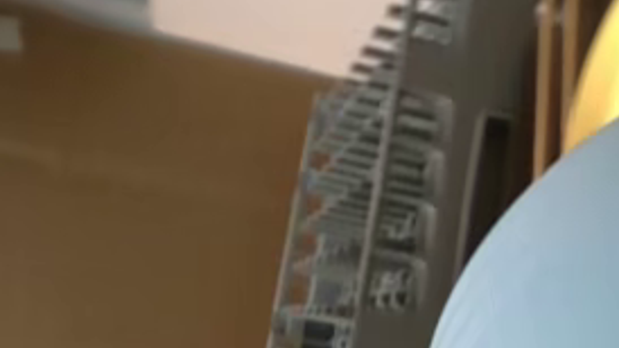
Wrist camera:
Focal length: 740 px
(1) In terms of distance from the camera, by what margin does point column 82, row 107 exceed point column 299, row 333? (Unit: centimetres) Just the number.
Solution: 20.1
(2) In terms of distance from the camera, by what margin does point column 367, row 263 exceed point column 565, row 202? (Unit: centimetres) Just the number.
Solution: 41.3
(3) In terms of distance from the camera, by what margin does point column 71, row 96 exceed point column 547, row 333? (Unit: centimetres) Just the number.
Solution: 108.1
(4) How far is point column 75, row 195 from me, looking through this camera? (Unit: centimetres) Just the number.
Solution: 112.3
